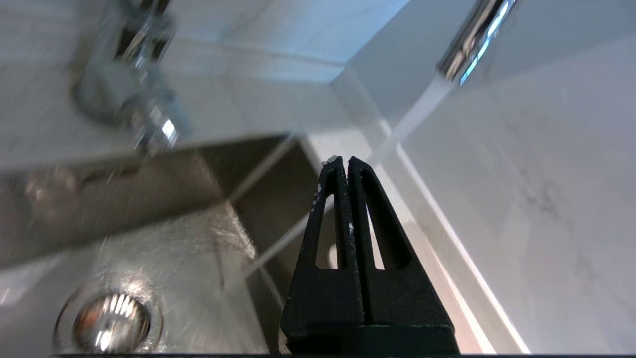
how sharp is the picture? the gripper is pretty crisp, but most of the background is blurry.
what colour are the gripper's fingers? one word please black
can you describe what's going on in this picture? a gripper is pointing out over a metal sink with a round drain in it. water is running from a shiny metal spout at the top, and there's a blurry, shiny fixture or bottle on the left. the surfaces around the sink are pale, with faint marble-like veins.
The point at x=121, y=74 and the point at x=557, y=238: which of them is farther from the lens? the point at x=557, y=238
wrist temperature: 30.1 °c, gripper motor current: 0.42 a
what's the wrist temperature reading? 30.1 °c
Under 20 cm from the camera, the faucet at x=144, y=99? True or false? false
